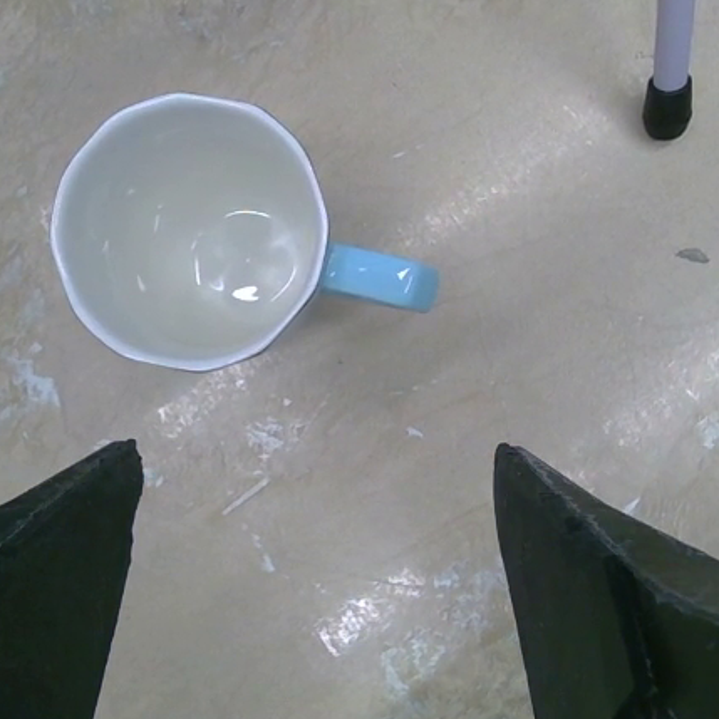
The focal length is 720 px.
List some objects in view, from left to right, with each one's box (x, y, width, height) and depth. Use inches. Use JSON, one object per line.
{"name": "light blue cup", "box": [50, 94, 389, 278], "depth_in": 11.7}
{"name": "black plastic part", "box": [642, 77, 52, 64], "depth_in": 11.8}

